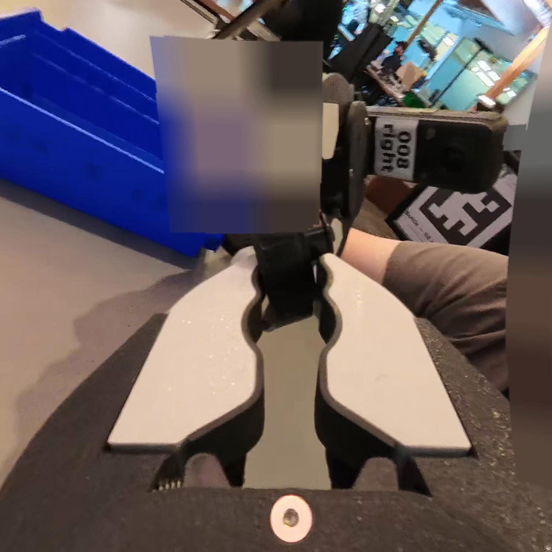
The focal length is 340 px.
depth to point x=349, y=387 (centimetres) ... 7.3
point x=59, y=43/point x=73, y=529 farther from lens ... point x=59, y=43
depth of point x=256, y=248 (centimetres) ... 11.9
